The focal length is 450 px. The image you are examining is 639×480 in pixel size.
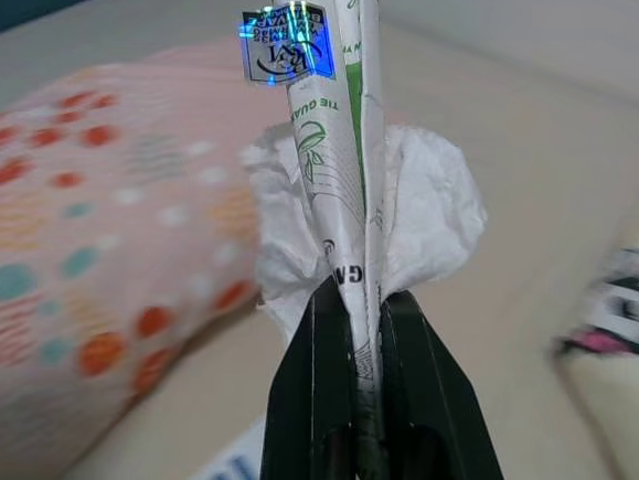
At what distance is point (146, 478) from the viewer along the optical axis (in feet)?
1.205

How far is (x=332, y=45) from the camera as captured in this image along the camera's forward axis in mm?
114

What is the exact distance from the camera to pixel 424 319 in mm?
82

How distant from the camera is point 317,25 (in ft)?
0.376

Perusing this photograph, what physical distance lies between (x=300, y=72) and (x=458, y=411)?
0.085 metres

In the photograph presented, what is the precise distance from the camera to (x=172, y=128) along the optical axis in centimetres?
44.4

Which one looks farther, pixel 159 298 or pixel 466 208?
pixel 159 298

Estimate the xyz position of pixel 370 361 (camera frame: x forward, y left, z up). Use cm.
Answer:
(8.2, -0.9, -2.2)

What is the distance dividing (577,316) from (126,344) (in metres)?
0.424

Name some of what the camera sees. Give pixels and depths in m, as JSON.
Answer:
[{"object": "crumpled white tissue", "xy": [430, 208], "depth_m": 0.114}]

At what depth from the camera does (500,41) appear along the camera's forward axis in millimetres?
826

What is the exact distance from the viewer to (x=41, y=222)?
36.3 cm

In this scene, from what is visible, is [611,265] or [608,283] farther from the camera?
[611,265]

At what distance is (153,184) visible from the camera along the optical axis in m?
0.401

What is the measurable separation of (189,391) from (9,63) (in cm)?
86.2

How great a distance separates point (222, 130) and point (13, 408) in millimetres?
291

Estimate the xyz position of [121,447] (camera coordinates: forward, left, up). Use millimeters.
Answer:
(385, 168, -177)

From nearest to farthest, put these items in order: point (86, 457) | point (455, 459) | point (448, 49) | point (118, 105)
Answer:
point (455, 459) < point (86, 457) < point (118, 105) < point (448, 49)
